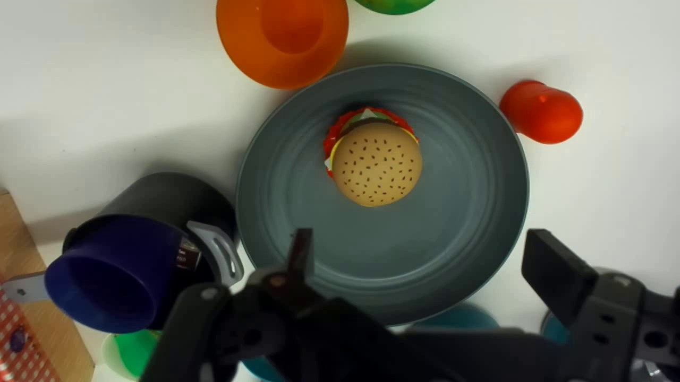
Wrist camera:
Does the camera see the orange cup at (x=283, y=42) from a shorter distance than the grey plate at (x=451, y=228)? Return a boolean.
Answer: true
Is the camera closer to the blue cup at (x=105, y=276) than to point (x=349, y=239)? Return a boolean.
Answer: true
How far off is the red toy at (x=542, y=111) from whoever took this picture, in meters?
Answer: I'd say 0.286 m.
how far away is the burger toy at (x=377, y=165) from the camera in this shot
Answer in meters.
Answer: I'd say 0.280 m.
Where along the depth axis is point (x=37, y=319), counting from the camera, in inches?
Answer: Its depth is about 13.8 in.
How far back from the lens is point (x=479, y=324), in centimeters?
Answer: The depth is 41.1 cm.
